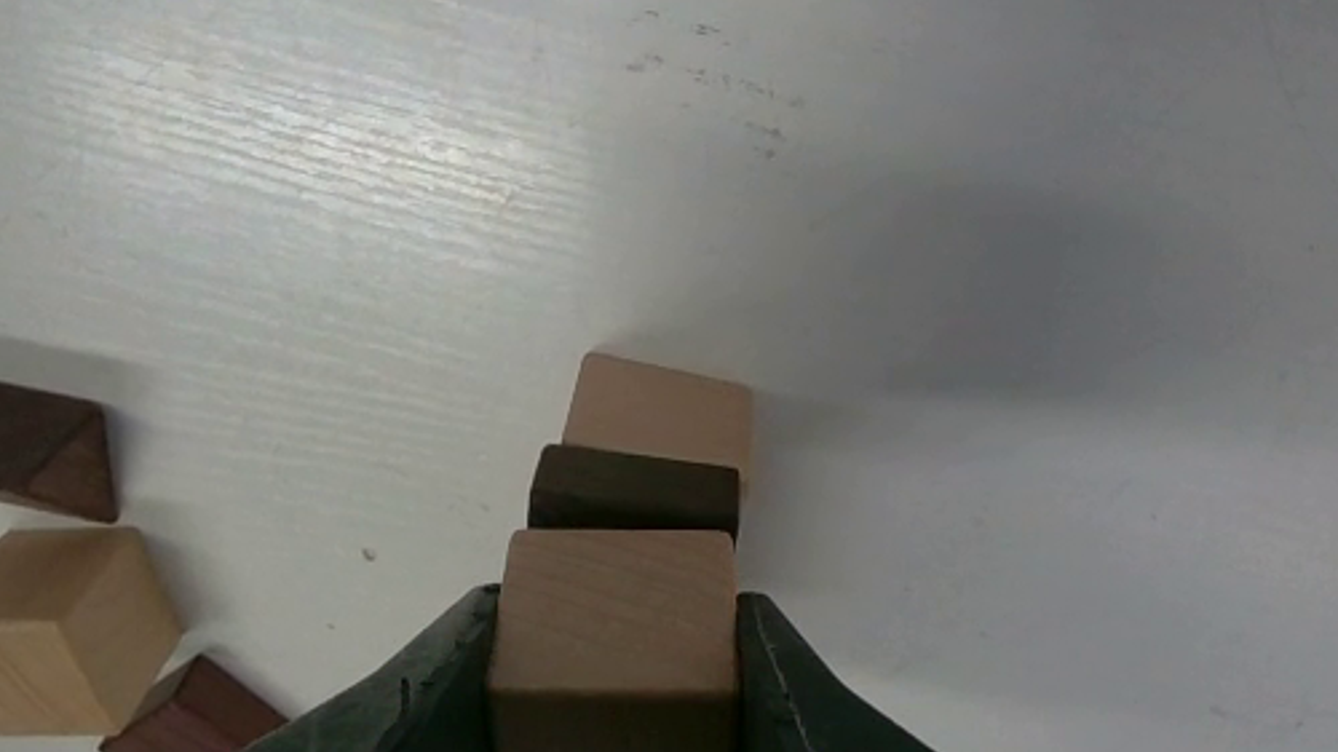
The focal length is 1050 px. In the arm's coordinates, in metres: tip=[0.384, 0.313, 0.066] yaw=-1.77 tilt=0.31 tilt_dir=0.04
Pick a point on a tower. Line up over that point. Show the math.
Tower: at (638, 469)
Going straight down, the gripper lands at: (620, 614)
Error right in the picture ~ 0.001 m
Error up in the picture ~ 0.015 m
Picture right, in the arm's axes = (cos(yaw), sin(yaw)) = (cos(-1.77), sin(-1.77)) = (-0.198, -0.980)
Picture up, in the arm's axes = (-sin(yaw), cos(yaw)) = (0.980, -0.198)
Move = error right * picture right + error up * picture up = 0.001 * (-0.198, -0.980) + 0.015 * (0.980, -0.198) = (0.015, -0.004) m
New position = tip + move = (0.384, 0.313) + (0.015, -0.004) = (0.399, 0.309) m
Distance to move = sqrt(0.015**2 + (-0.004)**2) = 0.016 m
Already lined up (within 0.02 m)? 0.016 < 0.02, so yes
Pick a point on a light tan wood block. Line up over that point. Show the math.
Light tan wood block: at (616, 721)
Going straight down, the gripper lands at: (620, 614)
Error right in the picture ~ 0.003 m
Error up in the picture ~ 0.006 m, after correcting for the viewing angle (in raw pixels, the point is below the landing spot)
Picture right, in the arm's axes = (cos(yaw), sin(yaw)) = (cos(-1.77), sin(-1.77)) = (-0.198, -0.980)
Picture up, in the arm's axes = (-sin(yaw), cos(yaw)) = (0.980, -0.198)
Move = error right * picture right + error up * picture up = 0.003 * (-0.198, -0.980) + 0.006 * (0.980, -0.198) = (0.005, -0.004) m
New position = tip + move = (0.384, 0.313) + (0.005, -0.004) = (0.389, 0.309) m
Distance to move = sqrt(0.005**2 + (-0.004)**2) = 0.006 m
Already lined up (within 0.02 m)? 0.006 < 0.02, so yes
